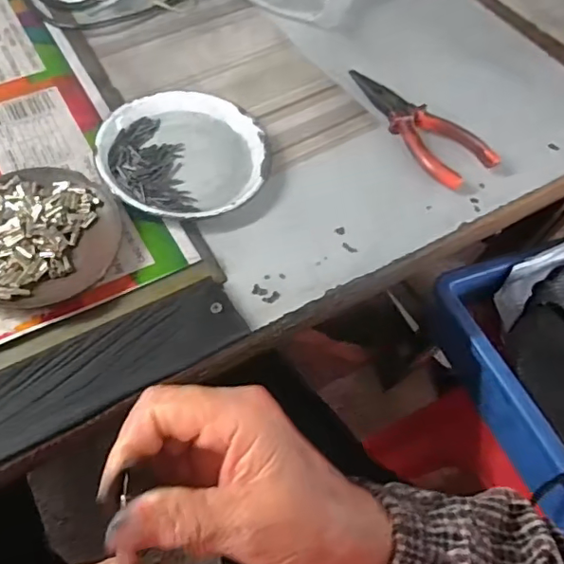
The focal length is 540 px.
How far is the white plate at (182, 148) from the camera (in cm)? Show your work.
Edge pixels: (95, 155), (269, 155)
Real size parallel to the image plane ≈ 13.8 cm
Apparent size = 269 − 95 = 174 px
Distance from the camera = focal length × real size ÷ apparent size = 540 × 13.8 ÷ 174 = 42.8 cm
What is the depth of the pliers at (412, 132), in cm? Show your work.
Edge pixels: (357, 71), (487, 168)
Real size parallel to the image plane ≈ 13.7 cm
Apparent size = √((487 − 357)² + (168 − 71)²) = 162 px
Distance from the camera = focal length × real size ÷ apparent size = 540 × 13.7 ÷ 162 = 45.7 cm
